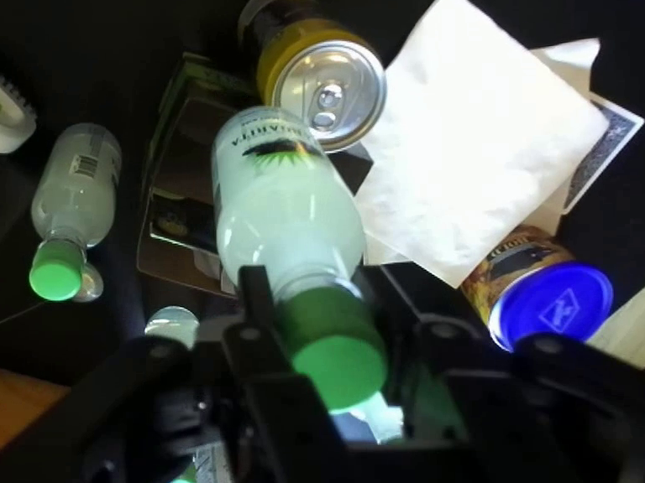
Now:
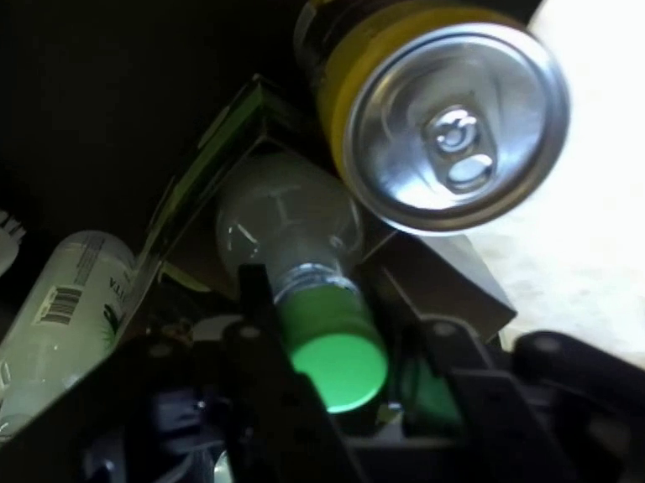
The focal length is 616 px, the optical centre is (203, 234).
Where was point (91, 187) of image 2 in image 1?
[95, 89]
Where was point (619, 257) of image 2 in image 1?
[445, 194]
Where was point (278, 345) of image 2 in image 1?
on the gripper
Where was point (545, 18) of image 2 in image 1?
[424, 28]
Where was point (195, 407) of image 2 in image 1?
on the gripper
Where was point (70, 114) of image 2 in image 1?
[92, 30]
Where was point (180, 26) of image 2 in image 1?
out of view
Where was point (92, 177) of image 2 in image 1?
[98, 81]
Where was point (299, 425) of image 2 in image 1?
on the gripper
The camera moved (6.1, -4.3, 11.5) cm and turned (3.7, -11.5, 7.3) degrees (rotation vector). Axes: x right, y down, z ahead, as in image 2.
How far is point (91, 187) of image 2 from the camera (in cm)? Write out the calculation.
Match in image 1: (95, 89)
Lens distortion: small
Corrected for the turn = (95, 89) rotated by (-3.7, 11.5, -7.3) degrees = (206, 139)
Parallax in x = 206 − 91 = 115 px
Pixels from centre = 206 − 203 = 3 px
Depth = (focal length × move right − pixels from centre × move ahead) / parallax = (616 × 6.1 − 3 × 11.5) / 115 = (3757.6 − 34.5) / 115 = 3723.1 / 115 = 32.4 cm
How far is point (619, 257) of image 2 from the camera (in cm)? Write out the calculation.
Match in image 1: (445, 194)
Lens distortion: small
Corrected for the turn = (445, 194) rotated by (-3.7, 11.5, -7.3) degrees = (595, 190)
Parallax in y = 190 − 257 = -67 px
Pixels from centre = 190 − 234 = -44 px
Depth = (focal length × move down − pixels from centre × move ahead) / parallax = (616 × (-4.3) − (-44) × 11.5) / (-67) = (-2648.8 − (-506)) / (-67) = -2142.8 / (-67) = 32.0 cm
